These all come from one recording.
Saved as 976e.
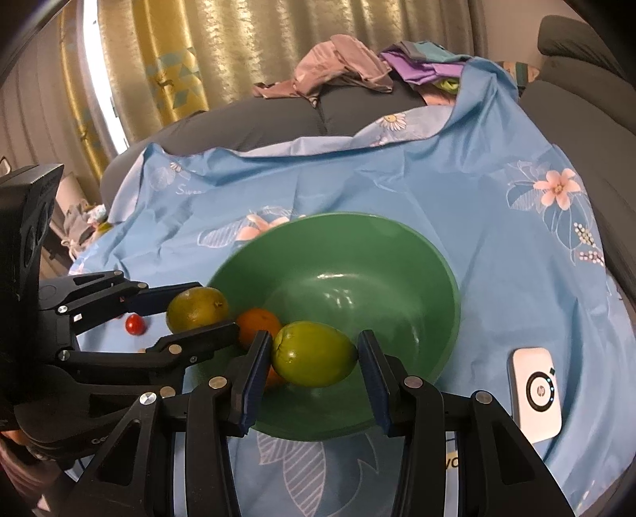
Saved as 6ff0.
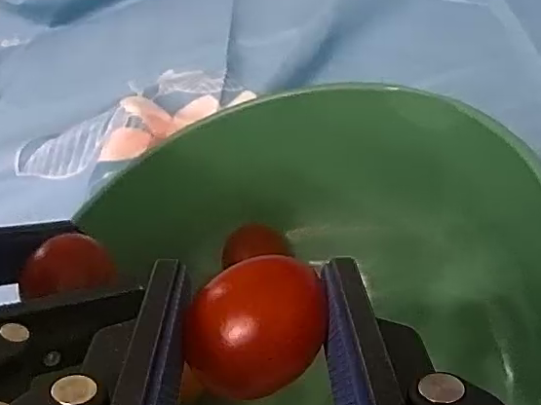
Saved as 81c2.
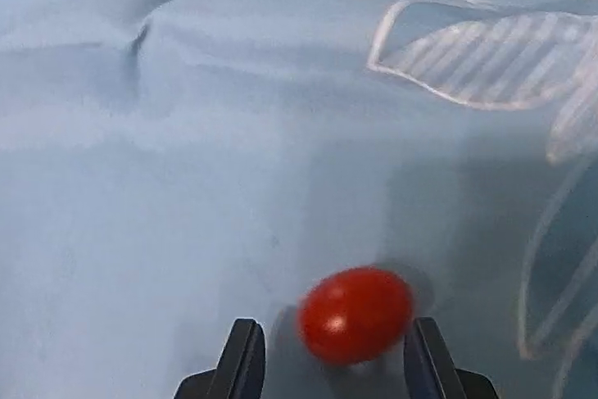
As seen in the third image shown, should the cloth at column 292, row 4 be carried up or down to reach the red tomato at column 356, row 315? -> Down.
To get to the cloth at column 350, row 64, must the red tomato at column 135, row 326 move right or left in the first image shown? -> Right.
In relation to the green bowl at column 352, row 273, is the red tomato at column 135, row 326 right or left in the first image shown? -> Left.
